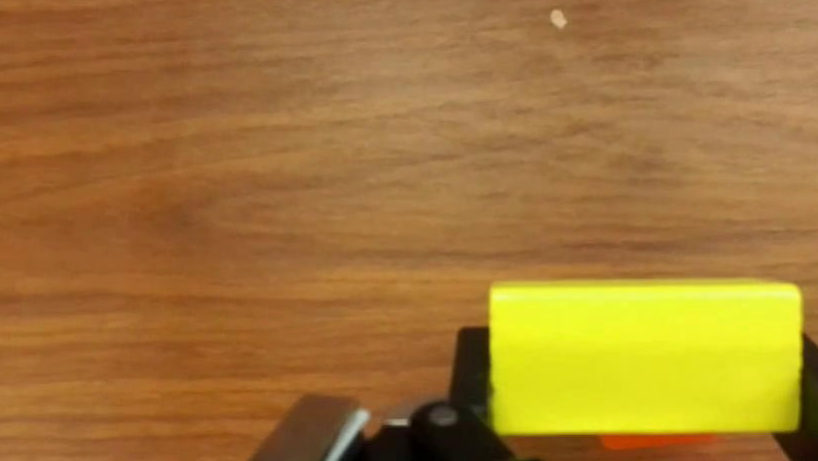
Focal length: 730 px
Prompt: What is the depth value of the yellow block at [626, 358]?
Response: Roughly 0.142 metres.

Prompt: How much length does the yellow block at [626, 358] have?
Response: It's about 0.060 metres long.

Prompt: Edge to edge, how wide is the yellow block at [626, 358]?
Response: Something like 0.030 metres.

